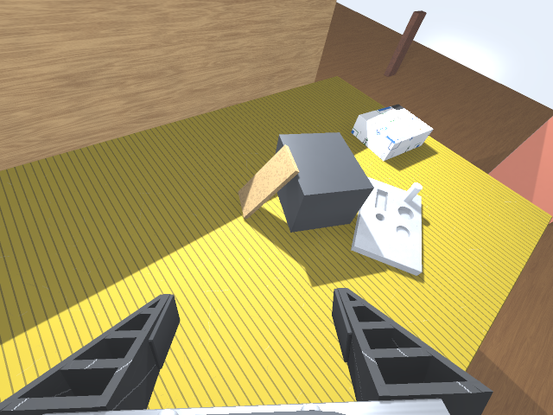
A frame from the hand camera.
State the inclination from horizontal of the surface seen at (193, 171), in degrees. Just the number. 0
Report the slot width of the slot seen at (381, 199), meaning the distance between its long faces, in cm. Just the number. 2.1
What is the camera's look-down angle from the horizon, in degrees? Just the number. 51
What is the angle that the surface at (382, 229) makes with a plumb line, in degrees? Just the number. 90
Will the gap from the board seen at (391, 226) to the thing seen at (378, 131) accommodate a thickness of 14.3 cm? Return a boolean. False
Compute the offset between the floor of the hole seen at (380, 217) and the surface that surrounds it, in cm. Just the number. 1.2
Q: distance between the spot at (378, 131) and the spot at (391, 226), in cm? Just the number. 22.5
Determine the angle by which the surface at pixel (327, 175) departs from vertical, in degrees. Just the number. 90
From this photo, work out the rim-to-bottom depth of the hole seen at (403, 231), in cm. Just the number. 0.6
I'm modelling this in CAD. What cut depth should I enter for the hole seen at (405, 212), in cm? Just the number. 1.1
